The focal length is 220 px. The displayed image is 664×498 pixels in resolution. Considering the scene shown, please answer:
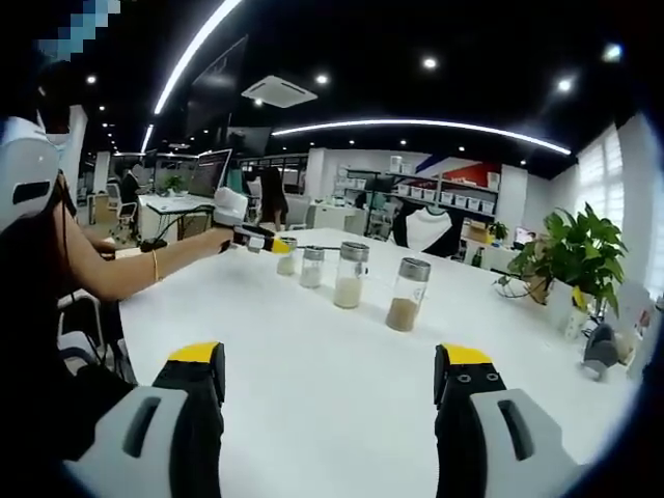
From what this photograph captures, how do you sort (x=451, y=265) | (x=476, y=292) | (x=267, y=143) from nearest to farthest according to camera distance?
1. (x=476, y=292)
2. (x=451, y=265)
3. (x=267, y=143)

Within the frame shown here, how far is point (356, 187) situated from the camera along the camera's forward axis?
534.6 cm

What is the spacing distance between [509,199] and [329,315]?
501.5 centimetres

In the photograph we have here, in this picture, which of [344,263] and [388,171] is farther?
[388,171]

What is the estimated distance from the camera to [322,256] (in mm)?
479

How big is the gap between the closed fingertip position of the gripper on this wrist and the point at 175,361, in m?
0.10

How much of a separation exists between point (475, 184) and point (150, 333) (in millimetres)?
5349

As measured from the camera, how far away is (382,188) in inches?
150.34

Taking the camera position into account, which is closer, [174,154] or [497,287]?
[497,287]

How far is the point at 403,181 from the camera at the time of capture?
5067mm

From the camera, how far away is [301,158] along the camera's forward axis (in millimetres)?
5609

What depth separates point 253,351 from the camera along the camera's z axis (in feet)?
0.85

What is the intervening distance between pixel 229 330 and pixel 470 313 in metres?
0.51

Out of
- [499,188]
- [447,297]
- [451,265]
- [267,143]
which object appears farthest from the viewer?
[499,188]

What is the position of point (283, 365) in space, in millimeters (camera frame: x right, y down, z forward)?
(-58, 147, 244)

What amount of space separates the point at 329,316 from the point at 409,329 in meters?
0.15

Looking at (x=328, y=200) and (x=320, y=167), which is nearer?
(x=328, y=200)

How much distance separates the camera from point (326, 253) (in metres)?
0.79

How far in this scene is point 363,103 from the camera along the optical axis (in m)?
3.32

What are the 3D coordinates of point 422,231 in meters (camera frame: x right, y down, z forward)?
(0.540, -0.099, 1.187)

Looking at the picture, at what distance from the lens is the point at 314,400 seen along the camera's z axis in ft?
0.64

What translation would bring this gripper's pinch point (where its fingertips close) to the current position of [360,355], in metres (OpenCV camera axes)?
(0.033, 0.096, 0.156)

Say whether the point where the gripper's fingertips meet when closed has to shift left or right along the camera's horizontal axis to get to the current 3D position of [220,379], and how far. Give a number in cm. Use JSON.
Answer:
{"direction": "left", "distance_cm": 6.4}

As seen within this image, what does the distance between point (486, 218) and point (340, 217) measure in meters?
3.12

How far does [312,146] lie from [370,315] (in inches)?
243.04

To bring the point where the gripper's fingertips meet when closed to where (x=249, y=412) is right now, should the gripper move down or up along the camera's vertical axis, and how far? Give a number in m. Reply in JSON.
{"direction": "down", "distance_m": 0.108}

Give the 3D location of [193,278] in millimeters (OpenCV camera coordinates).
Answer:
(-306, 67, 422)
